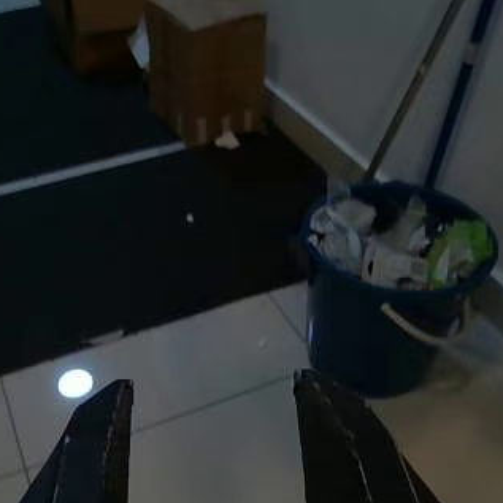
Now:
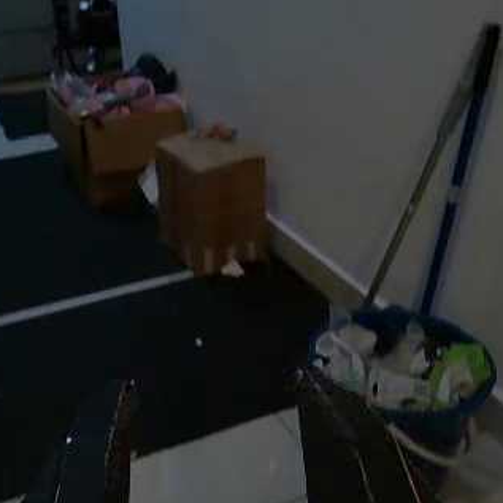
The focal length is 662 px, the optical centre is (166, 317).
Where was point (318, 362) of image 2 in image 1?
[312, 238]
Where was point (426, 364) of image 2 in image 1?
[425, 241]
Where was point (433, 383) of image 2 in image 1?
[432, 261]
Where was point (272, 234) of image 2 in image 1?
[270, 102]
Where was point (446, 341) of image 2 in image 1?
[449, 218]
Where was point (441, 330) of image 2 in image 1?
[445, 206]
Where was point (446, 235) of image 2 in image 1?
[458, 102]
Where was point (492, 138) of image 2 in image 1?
out of view
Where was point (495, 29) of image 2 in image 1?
out of view
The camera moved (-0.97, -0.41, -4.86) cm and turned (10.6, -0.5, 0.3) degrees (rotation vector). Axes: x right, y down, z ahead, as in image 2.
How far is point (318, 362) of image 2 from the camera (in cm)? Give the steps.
In image 1: (312, 238)
Lens distortion: small
With the camera's turn undone = (312, 238) rotated by (-10.6, 0.5, -0.3) degrees = (317, 360)
Parallax in y = 360 − 362 = -2 px, too small to triangulate
Depth ≈ 105.6 cm
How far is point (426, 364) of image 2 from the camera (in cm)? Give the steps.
In image 1: (425, 241)
Lens distortion: small
With the camera's turn undone = (425, 241) rotated by (-10.6, 0.5, -0.3) degrees = (431, 362)
Parallax in x = 431 − 426 = 5 px, too small to triangulate
Depth ≈ 112.5 cm
